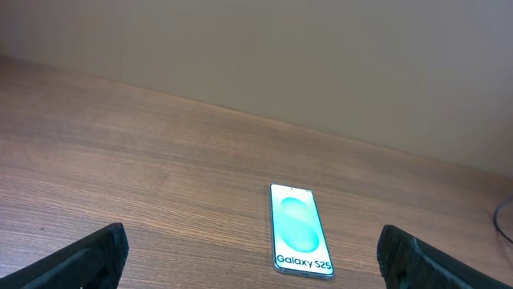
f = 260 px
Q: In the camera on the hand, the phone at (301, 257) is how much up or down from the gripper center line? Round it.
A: The phone is 7 inches down.
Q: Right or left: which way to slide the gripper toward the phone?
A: Right!
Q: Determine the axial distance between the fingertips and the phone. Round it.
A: Approx. 6 inches.
